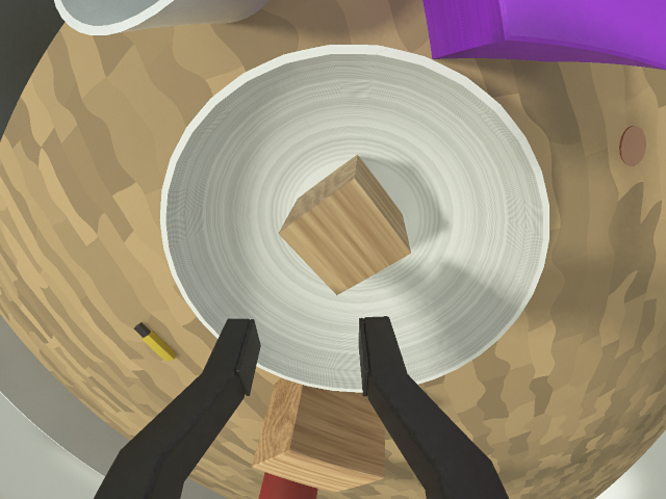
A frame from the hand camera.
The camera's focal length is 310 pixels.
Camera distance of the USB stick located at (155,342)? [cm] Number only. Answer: 23.2
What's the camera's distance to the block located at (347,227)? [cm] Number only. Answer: 11.8
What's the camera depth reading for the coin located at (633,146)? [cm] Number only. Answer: 11.4
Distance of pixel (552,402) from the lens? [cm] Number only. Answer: 24.4
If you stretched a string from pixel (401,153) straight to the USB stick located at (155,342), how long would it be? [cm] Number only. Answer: 24.3
